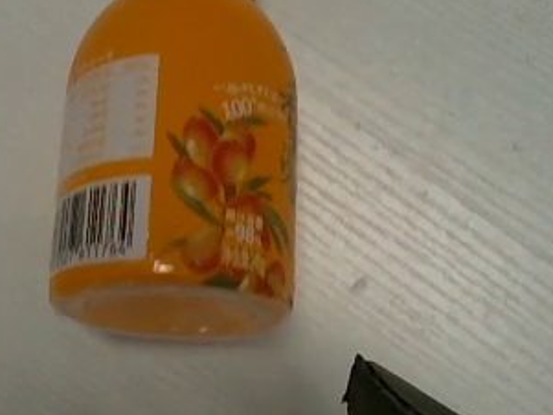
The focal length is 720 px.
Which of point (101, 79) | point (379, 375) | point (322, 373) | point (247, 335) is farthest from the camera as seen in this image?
point (322, 373)

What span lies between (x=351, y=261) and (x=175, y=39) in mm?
91

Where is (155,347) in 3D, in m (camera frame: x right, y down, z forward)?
(-0.039, 0.045, 0.226)

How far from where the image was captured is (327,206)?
0.757ft

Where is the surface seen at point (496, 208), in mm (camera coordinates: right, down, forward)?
(66, 1, 229)

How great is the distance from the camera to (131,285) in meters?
0.157

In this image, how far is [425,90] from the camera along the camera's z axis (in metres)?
0.234

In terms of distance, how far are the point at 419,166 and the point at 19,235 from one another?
0.130 meters

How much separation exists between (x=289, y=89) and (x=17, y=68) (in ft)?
0.333

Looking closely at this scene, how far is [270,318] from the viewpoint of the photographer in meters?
0.184

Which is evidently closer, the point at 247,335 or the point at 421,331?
the point at 247,335

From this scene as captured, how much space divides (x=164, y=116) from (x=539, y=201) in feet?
0.403

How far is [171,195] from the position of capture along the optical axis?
0.161 m

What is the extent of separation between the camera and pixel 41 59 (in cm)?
23.9

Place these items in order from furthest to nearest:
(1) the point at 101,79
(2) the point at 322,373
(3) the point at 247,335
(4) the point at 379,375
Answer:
(2) the point at 322,373 > (3) the point at 247,335 > (1) the point at 101,79 > (4) the point at 379,375

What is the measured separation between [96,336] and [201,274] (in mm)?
86

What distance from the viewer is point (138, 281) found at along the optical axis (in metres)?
0.156

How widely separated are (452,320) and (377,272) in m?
0.027

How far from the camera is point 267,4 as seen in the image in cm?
23.9

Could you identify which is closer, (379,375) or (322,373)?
(379,375)

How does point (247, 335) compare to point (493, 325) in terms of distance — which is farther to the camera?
point (493, 325)

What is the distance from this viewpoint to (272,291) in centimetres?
16.8

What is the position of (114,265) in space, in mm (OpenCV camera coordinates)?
(-36, 13, 156)
